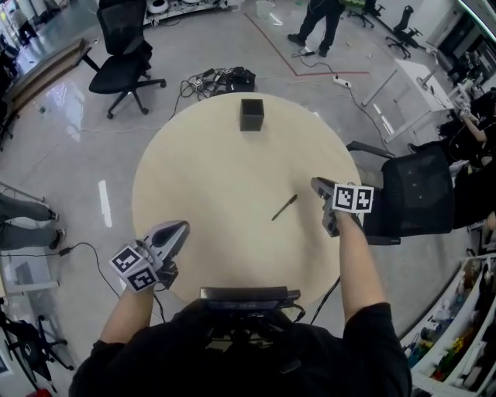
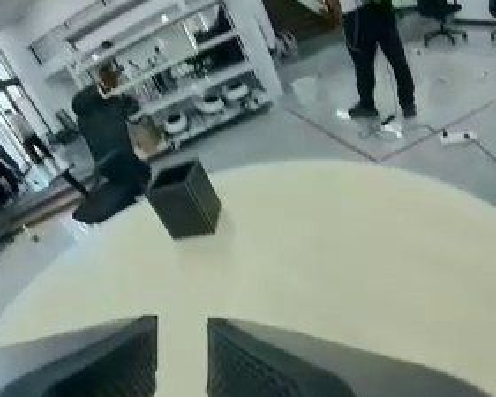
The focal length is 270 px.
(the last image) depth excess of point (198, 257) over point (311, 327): 0.15 m.
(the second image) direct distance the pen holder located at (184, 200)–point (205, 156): 2.49 m.
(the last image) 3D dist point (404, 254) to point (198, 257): 0.31 m.
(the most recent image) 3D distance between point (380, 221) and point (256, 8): 5.19 m.
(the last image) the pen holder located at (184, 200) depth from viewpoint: 0.44 m.
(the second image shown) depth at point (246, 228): 0.48 m.
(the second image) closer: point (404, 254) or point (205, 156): Point (404, 254).
